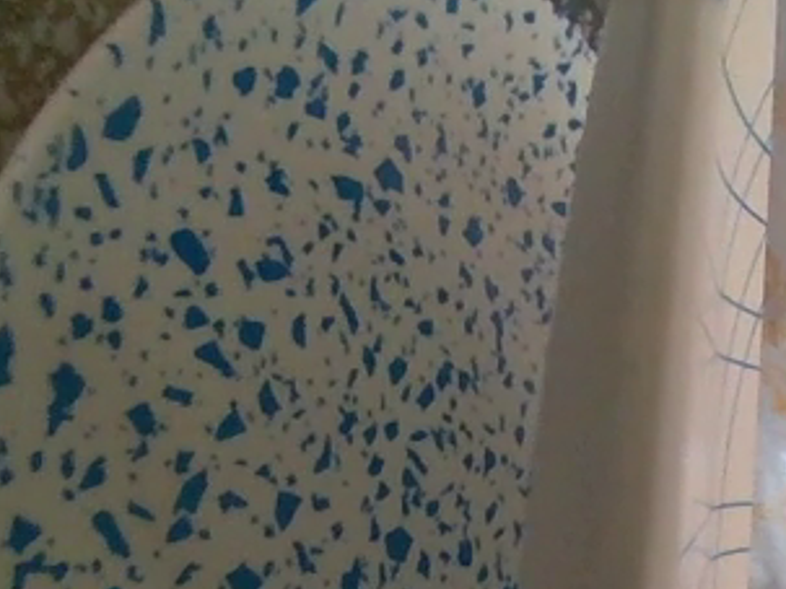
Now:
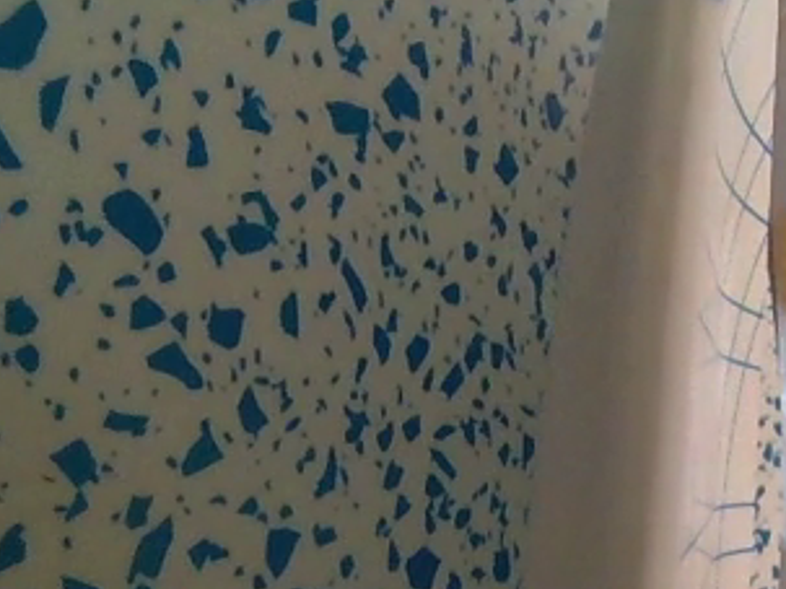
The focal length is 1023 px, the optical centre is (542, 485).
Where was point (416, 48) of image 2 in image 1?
[401, 138]
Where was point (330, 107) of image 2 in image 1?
[334, 179]
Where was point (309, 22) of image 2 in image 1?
[320, 117]
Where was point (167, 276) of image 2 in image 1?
[211, 292]
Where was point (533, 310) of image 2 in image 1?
[494, 347]
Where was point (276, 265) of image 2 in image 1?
[290, 292]
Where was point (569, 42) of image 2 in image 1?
[526, 139]
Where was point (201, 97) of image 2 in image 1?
[240, 166]
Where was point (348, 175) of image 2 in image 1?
[347, 230]
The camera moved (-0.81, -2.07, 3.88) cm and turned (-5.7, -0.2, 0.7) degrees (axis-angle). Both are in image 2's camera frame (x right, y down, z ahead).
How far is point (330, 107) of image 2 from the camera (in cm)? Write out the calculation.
In image 1: (334, 179)
Lens distortion: small
Corrected for the turn = (334, 179) rotated by (5.7, 0.2, -0.7) degrees = (326, 67)
Disparity in y = 67 - 107 = -40 px
Pixels from centre = 67 - 485 = -418 px
Depth = (focal length * move down - pixels from centre * move ahead) / disparity = (1023 * (-2.07) - (-418) * 3.88) / (-40) = (-2117.61 - (-1621.84)) / (-40) = -495.77 / (-40) = 12.4 cm
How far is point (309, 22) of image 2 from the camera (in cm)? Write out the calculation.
In image 1: (320, 117)
Lens distortion: small
Corrected for the turn = (320, 117) rotated by (5.7, 0.2, -0.7) degrees = (309, 1)
Disparity in y = 1 - 22 = -21 px
Pixels from centre = 1 - 485 = -484 px
Depth = (focal length * move down - pixels from centre * move ahead) / disparity = (1023 * (-2.07) - (-484) * 3.88) / (-21) = (-2117.61 - (-1877.92)) / (-21) = -239.69 / (-21) = 11.4 cm
